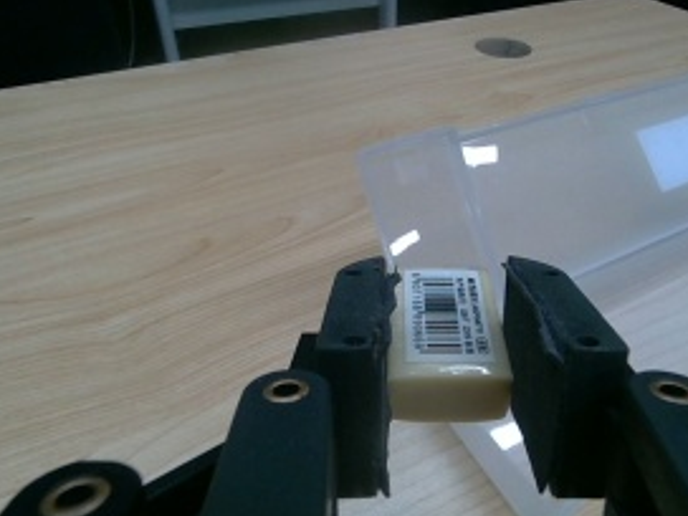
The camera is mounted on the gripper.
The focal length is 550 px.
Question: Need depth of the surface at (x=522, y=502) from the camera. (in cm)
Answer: 16.3

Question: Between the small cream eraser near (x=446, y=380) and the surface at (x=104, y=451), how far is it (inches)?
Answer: 5.7

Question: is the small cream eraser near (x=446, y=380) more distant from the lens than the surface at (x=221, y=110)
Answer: Nope

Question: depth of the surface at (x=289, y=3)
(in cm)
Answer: 176.7

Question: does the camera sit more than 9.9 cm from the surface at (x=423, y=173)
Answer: Yep

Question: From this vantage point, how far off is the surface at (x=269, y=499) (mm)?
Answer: 53

